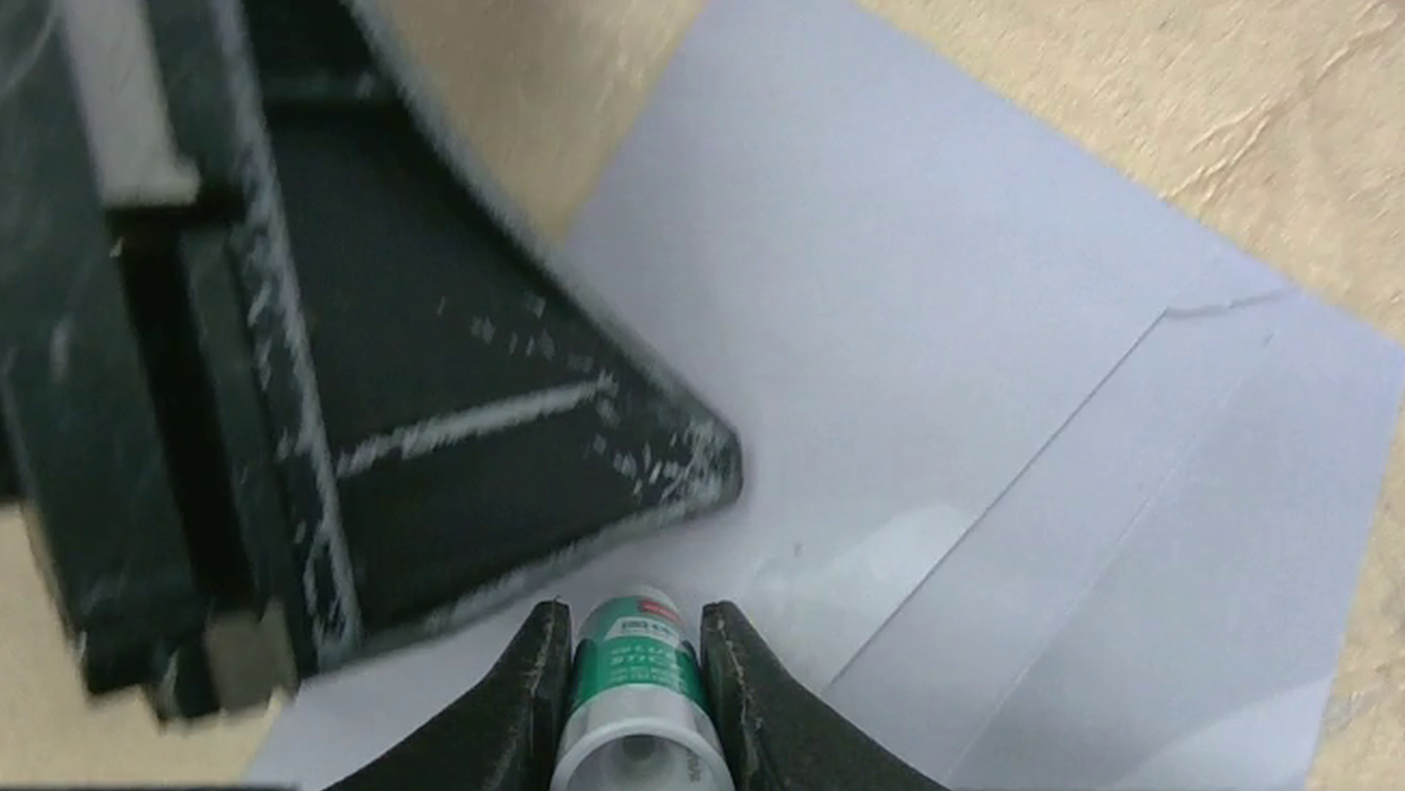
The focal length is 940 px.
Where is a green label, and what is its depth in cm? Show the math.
Location: (636, 652)
Edges: (578, 653), (692, 653)
Size in the image = 692 − 578 = 114 px
Actual size ≈ 1.5 cm
Distance from the camera = focal length × actual size / size in the image = 940 × 1.5 / 114 = 12.4 cm
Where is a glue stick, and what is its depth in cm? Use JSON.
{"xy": [656, 738], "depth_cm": 10.1}
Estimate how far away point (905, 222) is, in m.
0.159
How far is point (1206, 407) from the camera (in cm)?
15.8
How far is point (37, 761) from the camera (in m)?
0.189
